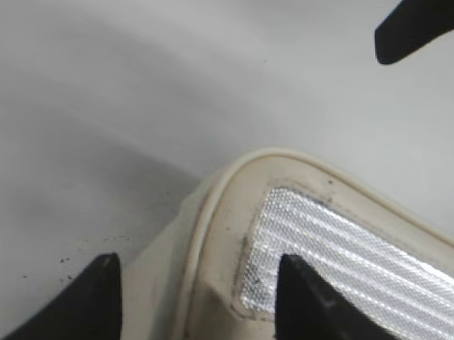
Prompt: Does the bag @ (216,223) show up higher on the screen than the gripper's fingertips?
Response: yes

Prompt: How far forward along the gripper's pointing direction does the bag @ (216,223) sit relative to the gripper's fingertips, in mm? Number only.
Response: 30

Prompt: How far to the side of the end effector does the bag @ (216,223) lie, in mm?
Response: 6 to the right

